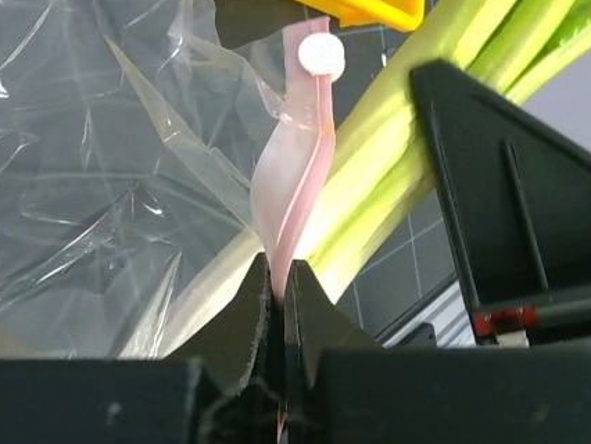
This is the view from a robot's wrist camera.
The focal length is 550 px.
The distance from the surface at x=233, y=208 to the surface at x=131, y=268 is 8.6 cm.
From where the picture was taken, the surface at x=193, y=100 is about 36.1 cm away.
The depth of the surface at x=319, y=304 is 11.0 cm.
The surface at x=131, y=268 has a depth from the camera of 32.2 cm.
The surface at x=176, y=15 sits 35.2 cm from the camera.
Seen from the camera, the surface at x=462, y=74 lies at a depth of 16.5 cm.
